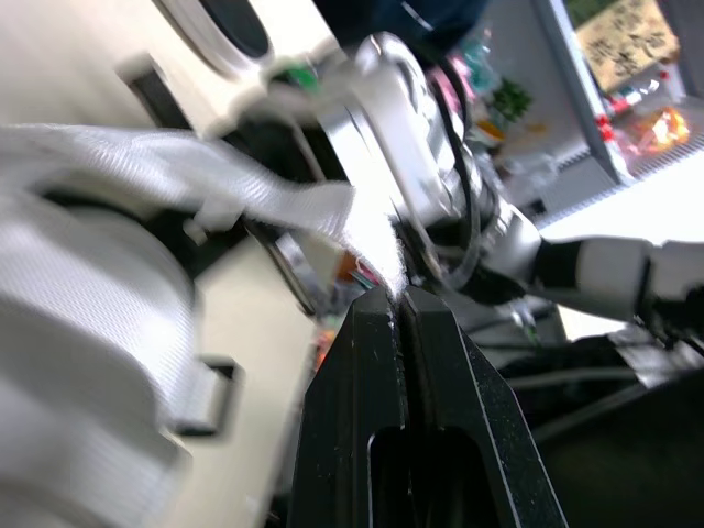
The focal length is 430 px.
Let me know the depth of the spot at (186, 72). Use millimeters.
roughly 296 millimeters
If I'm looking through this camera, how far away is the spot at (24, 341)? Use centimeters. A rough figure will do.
roughly 9 centimeters
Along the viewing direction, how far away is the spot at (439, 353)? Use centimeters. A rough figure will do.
roughly 7 centimeters
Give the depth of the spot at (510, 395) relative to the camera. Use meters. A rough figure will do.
roughly 0.06 meters
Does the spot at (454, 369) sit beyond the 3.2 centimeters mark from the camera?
yes
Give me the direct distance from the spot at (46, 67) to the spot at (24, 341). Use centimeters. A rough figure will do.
roughly 18 centimeters
